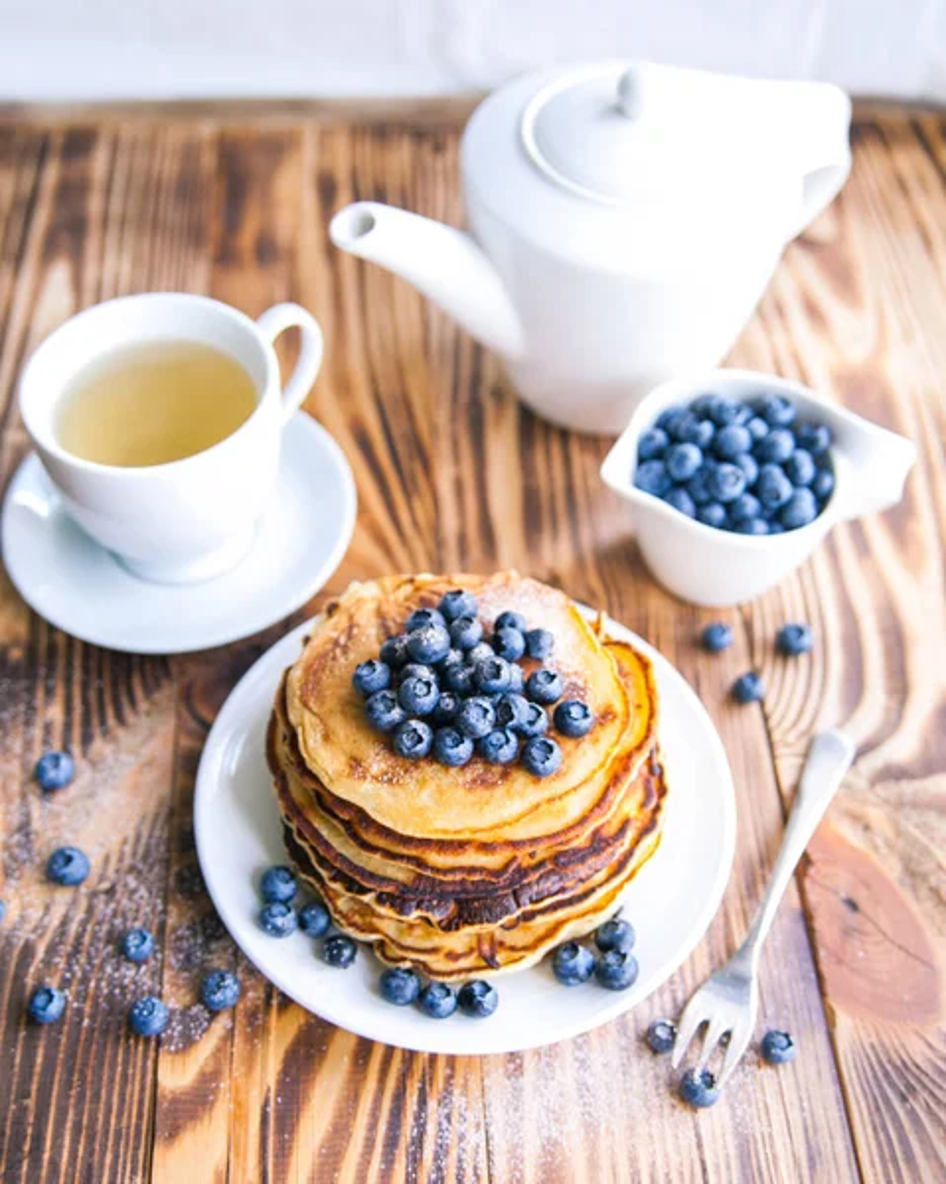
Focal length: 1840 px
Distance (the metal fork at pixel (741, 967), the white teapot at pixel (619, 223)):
281 mm
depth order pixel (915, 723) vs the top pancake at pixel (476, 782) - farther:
pixel (915, 723)
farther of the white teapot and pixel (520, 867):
the white teapot
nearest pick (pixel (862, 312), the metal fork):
the metal fork
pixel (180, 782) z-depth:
697 mm
